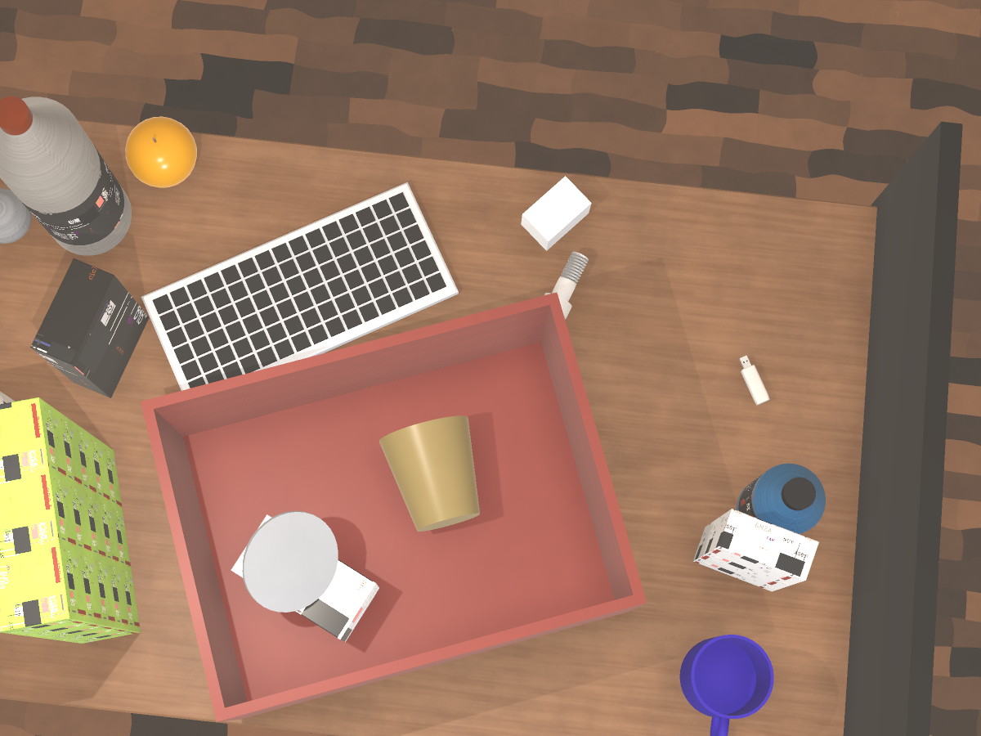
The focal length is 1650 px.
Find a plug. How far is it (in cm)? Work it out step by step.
Position in the image: (754, 381)
Endpoints: (742, 357), (763, 402)
Span in the image = √((763 − 742)² + (402 − 357)²) = 50 px
True span ≈ 5.2 cm
Distance from the camera = focal length × true span / span in the image = 1650 × 5.2 / 50 = 171.6 cm
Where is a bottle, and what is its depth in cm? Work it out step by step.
Position in the image: (61, 176)
Endpoints: (19, 198), (95, 148)
Span in the image = √((95 − 19)² + (198 − 148)²) = 91 px
True span ≈ 8.4 cm
Distance from the camera = focal length × true span / span in the image = 1650 × 8.4 / 91 = 152.3 cm
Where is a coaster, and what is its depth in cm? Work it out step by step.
Position in the image: (289, 561)
Endpoints: (254, 598), (326, 525)
Span in the image = √((326 − 254)² + (598 − 525)²) = 103 px
True span ≈ 9.6 cm
Distance from the camera = focal length × true span / span in the image = 1650 × 9.6 / 103 = 153.8 cm
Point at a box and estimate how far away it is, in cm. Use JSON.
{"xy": [755, 551], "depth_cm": 150.9}
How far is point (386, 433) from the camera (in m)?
1.692
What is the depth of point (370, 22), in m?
2.582
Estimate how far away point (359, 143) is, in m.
2.543
